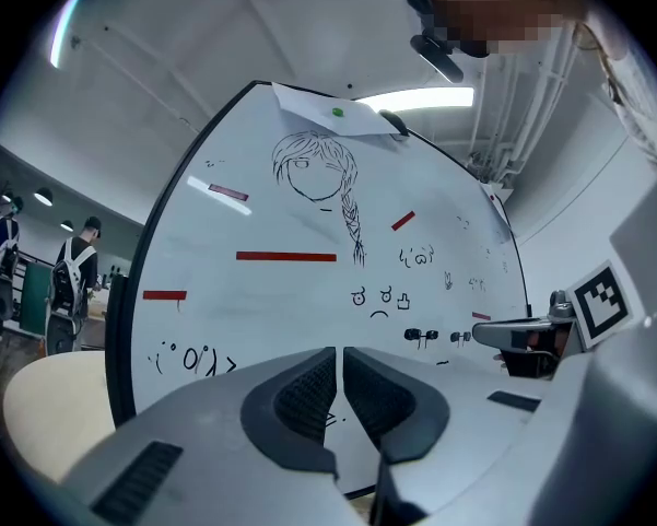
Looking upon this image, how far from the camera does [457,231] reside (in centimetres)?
34.4

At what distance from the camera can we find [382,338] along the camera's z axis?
0.689 feet

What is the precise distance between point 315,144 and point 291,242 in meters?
0.212

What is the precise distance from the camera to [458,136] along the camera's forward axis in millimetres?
1656

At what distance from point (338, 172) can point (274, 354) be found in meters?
0.296

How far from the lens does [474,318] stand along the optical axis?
28.3cm

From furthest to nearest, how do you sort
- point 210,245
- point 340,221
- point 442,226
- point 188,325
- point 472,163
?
1. point 472,163
2. point 442,226
3. point 340,221
4. point 210,245
5. point 188,325

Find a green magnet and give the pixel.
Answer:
(337, 110)

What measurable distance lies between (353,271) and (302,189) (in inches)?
5.77

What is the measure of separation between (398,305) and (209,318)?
9.88 inches

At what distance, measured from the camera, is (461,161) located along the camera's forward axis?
1936mm

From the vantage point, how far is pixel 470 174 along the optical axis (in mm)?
528

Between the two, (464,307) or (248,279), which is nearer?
(248,279)

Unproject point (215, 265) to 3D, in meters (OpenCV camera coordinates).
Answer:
(-0.134, 0.002, 0.177)

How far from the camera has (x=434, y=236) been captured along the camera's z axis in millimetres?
305

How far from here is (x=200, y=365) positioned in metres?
0.140

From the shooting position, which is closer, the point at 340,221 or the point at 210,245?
the point at 210,245

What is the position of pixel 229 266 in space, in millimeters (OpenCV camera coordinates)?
(-119, 3, 181)
